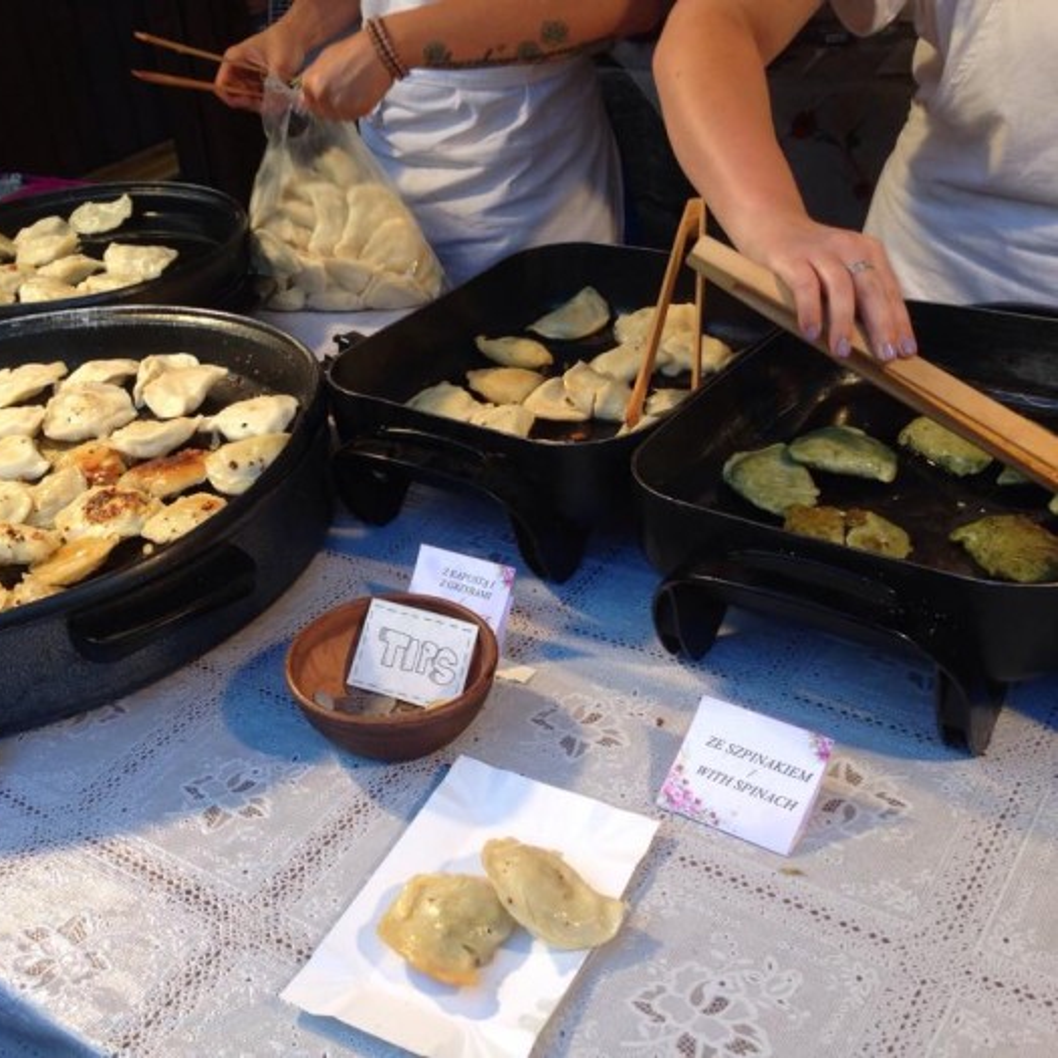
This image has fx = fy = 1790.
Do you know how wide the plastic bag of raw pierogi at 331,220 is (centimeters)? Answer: 16.2 centimeters
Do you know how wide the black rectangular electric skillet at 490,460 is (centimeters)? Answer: 24.1 centimeters
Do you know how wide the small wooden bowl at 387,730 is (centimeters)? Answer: 11.6 centimeters
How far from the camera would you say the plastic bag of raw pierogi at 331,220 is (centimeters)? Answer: 182.7 centimeters
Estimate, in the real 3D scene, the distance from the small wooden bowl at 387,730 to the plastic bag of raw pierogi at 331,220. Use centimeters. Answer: 75.3 centimeters
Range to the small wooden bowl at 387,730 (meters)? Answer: 1.229 meters
